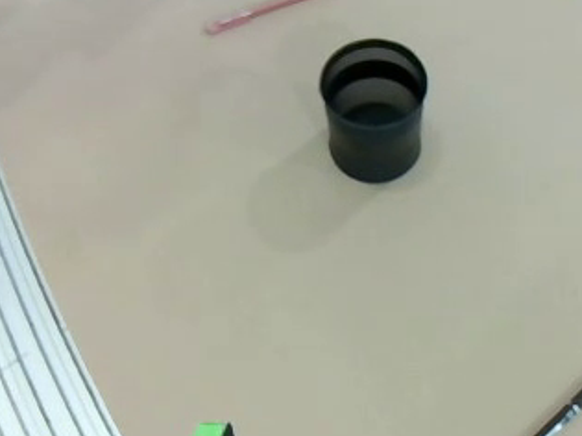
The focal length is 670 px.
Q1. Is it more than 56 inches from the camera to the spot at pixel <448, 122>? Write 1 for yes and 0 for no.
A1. 0

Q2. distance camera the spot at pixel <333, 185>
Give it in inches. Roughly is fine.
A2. 23 inches

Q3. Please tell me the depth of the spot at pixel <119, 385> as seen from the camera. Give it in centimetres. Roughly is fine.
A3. 54 centimetres

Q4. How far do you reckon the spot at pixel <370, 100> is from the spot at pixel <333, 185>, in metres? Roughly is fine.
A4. 0.08 metres

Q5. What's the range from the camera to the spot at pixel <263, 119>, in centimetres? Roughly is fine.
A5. 62 centimetres

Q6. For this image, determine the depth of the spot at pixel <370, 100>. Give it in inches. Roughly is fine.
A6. 22 inches

